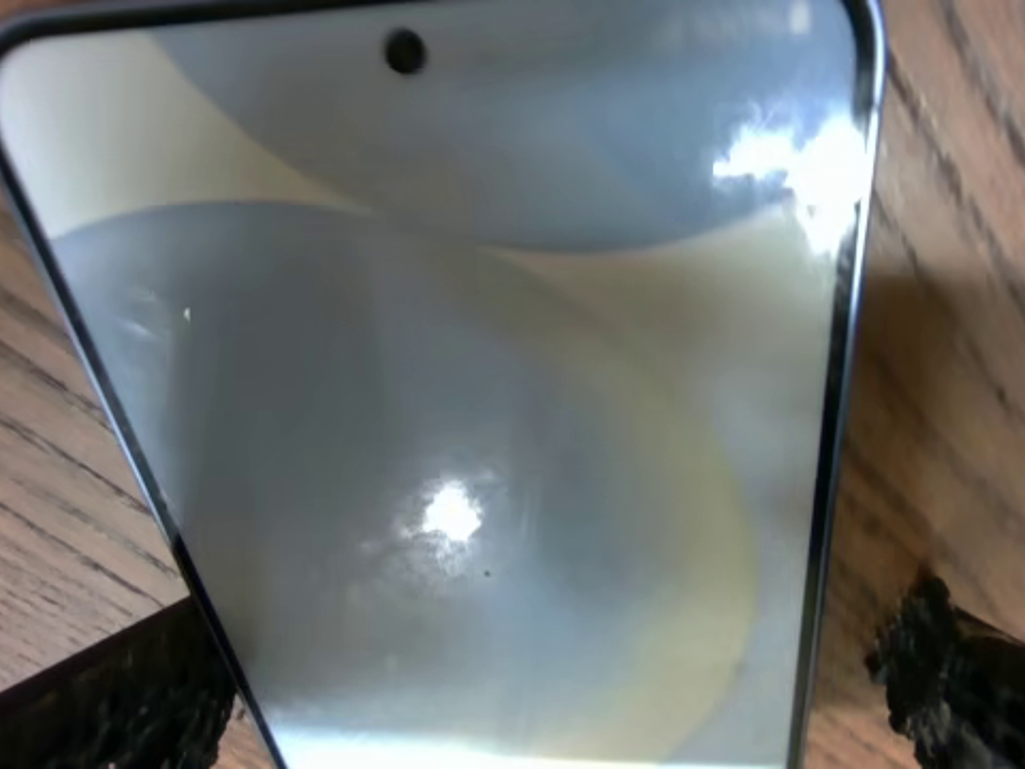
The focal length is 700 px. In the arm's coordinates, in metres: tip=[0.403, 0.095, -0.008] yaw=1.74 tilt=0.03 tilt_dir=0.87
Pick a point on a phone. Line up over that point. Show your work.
Phone: pixel (445, 236)
Where the gripper would land: (571, 630)
Error right in the image ≈ -0.012 m
Error up in the image ≈ 0.055 m
Image right, in the arm's axes = (cos(yaw), sin(yaw)) = (cos(1.74), sin(1.74)) = (-0.168, 0.986)
Image up, in the arm's axes = (-sin(yaw), cos(yaw)) = (-0.986, -0.168)
Move = error right × image right + error up × image up = -0.012 × (-0.168, 0.986) + 0.055 × (-0.986, -0.168) = (-0.052, -0.021) m
New position = tip + move = (0.403, 0.095) + (-0.052, -0.021) = (0.351, 0.074) m
Distance to move = √((-0.052)² + (-0.021)²) = 0.056 m
Already lined up (within 0.02 m)? 0.056 ≥ 0.02, so no
